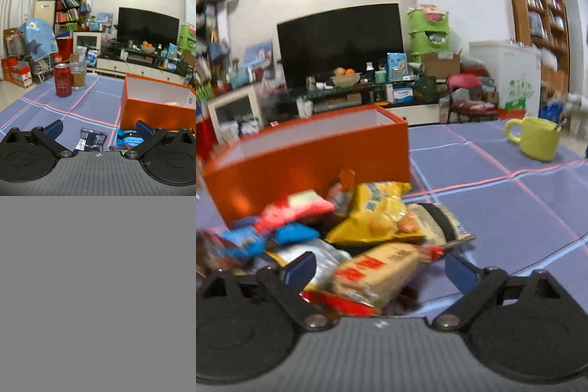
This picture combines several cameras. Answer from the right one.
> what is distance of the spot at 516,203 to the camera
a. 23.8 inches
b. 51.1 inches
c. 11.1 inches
c. 11.1 inches
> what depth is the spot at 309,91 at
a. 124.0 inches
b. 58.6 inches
b. 58.6 inches
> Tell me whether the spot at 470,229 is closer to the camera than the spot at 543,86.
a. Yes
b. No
a. Yes
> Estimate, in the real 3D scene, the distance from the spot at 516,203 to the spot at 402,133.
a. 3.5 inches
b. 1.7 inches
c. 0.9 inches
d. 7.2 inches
d. 7.2 inches
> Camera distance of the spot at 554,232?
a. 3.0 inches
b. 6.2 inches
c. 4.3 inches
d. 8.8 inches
d. 8.8 inches
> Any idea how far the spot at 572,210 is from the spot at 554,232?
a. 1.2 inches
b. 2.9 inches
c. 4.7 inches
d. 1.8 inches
b. 2.9 inches
